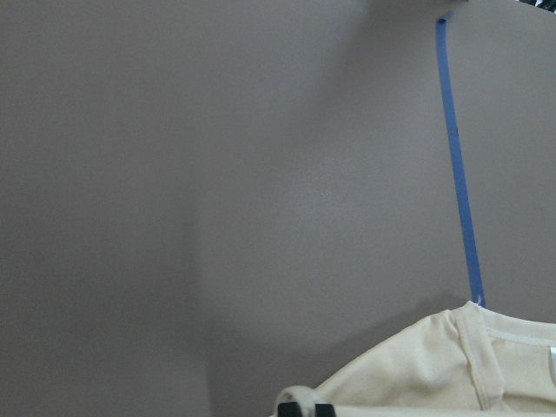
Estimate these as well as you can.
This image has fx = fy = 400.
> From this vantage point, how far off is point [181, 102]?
The depth is 0.243 metres.
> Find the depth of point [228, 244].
Approximately 0.225 metres.
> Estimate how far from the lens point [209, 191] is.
0.231 metres from the camera.
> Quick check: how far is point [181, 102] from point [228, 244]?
Somewhere around 0.091 metres.
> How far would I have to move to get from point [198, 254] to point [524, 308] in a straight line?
~0.222 metres
